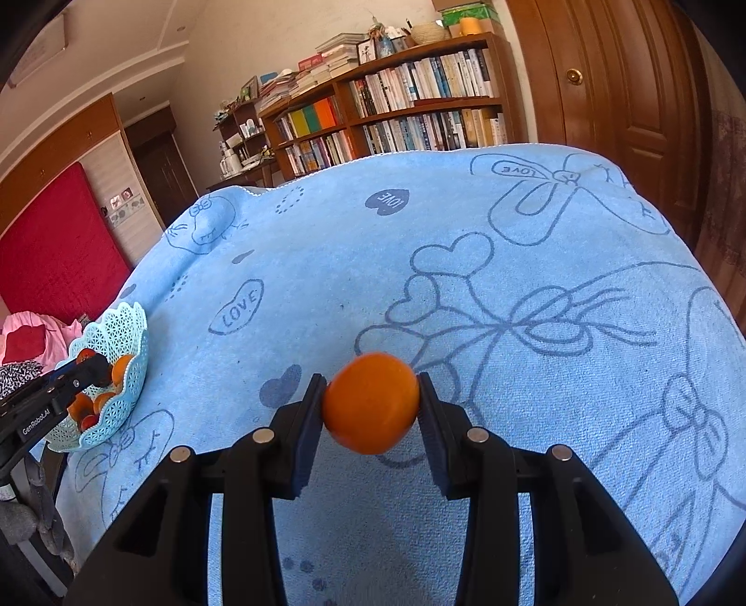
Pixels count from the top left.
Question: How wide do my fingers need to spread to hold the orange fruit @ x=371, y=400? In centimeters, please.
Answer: 3.5

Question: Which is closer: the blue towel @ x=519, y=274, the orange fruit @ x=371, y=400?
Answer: orange fruit

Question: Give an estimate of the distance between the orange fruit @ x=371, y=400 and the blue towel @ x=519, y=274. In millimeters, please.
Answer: 165

